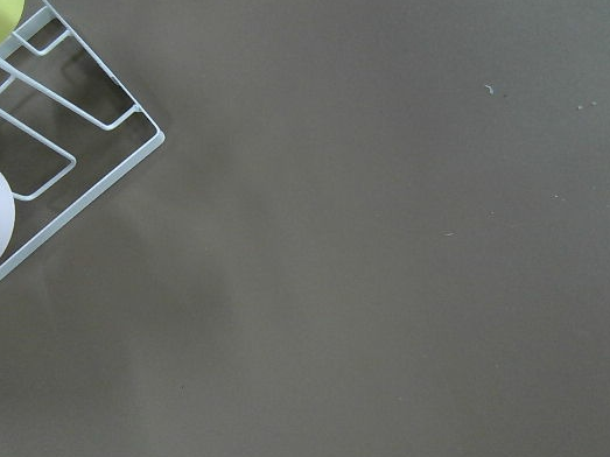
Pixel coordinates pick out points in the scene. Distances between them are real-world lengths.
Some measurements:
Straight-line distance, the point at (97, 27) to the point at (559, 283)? around 37.7 centimetres
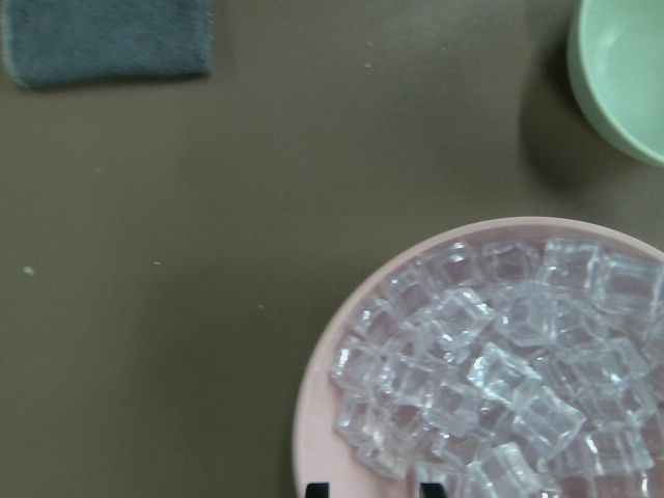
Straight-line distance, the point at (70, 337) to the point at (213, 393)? around 9.9 centimetres
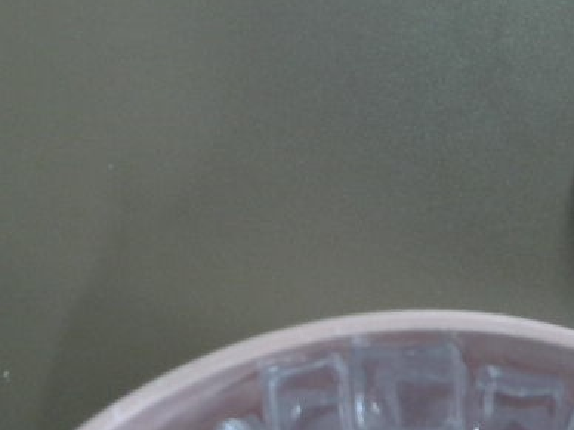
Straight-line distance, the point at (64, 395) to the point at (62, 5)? around 12.3 centimetres
